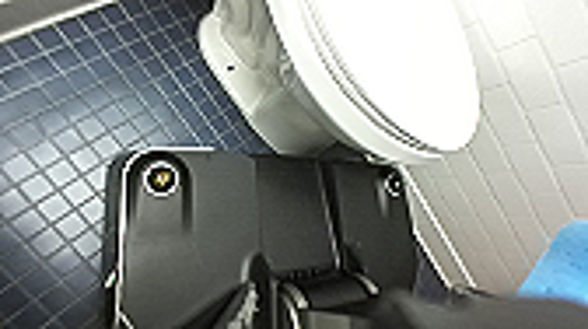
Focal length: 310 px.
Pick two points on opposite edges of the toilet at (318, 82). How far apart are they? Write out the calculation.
True size ≈ 62.6 cm
Edges: (222, 82), (474, 82)
Apparent size = 474 − 222 = 252 px
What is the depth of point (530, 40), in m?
0.620
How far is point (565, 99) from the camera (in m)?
0.644
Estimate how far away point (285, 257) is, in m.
0.616
